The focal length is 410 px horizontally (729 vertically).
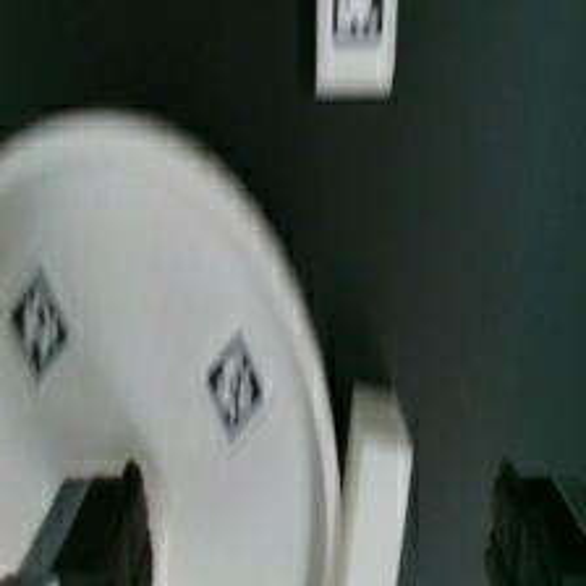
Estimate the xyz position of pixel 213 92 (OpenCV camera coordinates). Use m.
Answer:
(-0.036, -0.047, 0.178)

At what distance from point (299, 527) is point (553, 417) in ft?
0.41

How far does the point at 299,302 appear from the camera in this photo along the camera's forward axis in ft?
0.63

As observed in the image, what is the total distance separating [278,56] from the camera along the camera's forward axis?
0.578ft

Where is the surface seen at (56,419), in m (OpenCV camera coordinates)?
(-0.111, 0.034, 0.192)

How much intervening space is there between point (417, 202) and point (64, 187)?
0.15 metres

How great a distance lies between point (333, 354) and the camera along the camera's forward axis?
19.5 centimetres

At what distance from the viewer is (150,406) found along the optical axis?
7.52 inches

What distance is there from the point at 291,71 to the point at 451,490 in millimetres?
136

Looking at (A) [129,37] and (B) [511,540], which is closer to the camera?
(B) [511,540]

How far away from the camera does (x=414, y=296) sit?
19.2cm

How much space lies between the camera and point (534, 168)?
7.25 inches

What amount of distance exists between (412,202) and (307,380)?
6.5 cm

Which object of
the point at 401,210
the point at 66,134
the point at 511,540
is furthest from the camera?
the point at 401,210

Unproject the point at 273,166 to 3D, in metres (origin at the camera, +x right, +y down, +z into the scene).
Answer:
(-0.011, -0.030, 0.182)

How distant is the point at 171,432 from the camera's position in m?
0.19

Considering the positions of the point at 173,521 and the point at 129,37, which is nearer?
the point at 129,37

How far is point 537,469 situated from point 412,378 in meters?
0.07

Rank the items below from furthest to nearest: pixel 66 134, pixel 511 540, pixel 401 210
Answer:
pixel 401 210 → pixel 66 134 → pixel 511 540

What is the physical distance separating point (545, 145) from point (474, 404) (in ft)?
0.24

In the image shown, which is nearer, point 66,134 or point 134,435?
point 66,134

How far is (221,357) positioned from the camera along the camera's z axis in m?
0.19

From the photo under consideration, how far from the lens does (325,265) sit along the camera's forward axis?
0.19m
